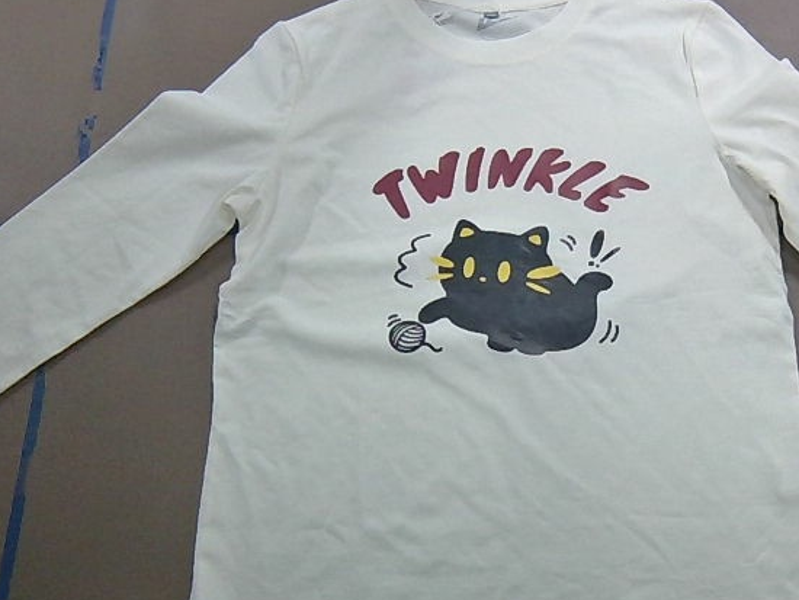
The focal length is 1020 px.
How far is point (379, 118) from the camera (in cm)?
93.6
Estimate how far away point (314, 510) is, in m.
0.81
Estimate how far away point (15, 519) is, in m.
0.80
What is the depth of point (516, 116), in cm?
93.6
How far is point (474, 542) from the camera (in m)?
0.80
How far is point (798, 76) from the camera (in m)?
0.96
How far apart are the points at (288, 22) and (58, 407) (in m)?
0.41
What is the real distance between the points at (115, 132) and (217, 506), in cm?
36.4
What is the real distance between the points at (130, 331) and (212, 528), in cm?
18.9
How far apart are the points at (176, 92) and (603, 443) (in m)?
0.51
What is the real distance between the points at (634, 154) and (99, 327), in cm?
48.8
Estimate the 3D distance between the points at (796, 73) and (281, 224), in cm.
49.8
